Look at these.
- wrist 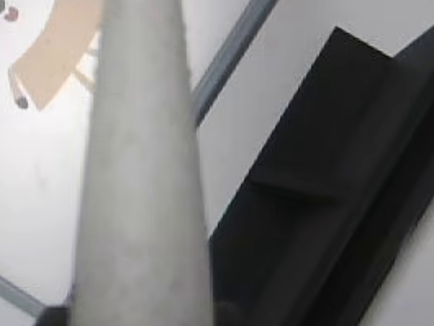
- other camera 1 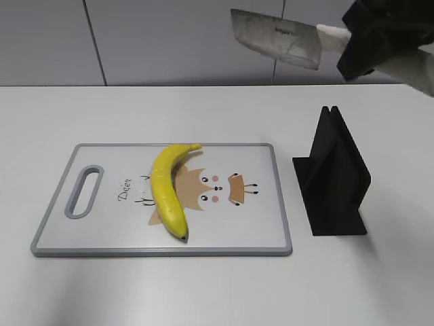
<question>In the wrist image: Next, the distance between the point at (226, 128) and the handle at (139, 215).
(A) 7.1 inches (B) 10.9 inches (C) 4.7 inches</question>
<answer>(B) 10.9 inches</answer>
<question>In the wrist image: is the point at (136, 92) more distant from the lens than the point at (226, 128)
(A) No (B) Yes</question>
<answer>(A) No</answer>
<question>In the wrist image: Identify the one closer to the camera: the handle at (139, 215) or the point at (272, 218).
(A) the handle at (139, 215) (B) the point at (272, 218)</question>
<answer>(A) the handle at (139, 215)</answer>
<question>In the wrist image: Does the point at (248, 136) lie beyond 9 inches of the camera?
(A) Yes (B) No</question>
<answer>(A) Yes</answer>
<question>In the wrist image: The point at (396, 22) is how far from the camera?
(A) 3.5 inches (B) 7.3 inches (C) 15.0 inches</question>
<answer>(C) 15.0 inches</answer>
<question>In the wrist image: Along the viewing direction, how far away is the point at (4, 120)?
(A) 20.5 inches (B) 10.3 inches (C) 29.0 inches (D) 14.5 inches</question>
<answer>(D) 14.5 inches</answer>
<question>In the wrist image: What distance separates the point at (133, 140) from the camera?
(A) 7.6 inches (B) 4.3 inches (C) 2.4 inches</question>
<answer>(B) 4.3 inches</answer>
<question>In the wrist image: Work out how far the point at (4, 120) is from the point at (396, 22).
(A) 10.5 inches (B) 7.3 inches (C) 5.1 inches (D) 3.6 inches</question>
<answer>(B) 7.3 inches</answer>
